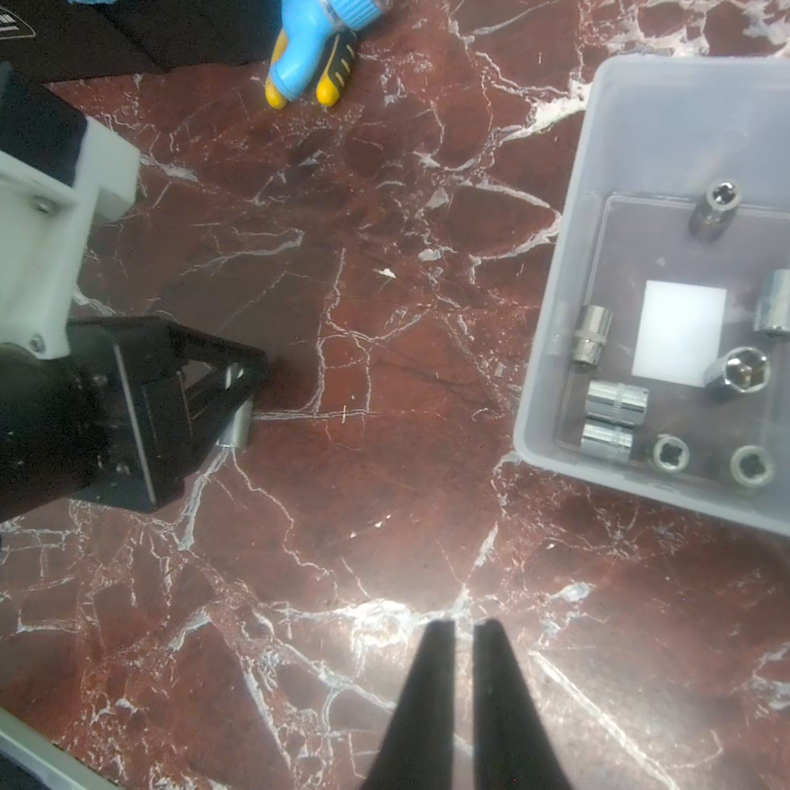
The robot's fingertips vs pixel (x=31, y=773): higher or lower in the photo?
Higher.

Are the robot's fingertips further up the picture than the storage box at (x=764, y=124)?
Nope.

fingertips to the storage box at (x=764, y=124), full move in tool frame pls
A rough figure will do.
0.12m right, 0.10m up, 0.13m forward.

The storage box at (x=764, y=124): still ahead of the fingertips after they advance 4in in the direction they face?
Yep.

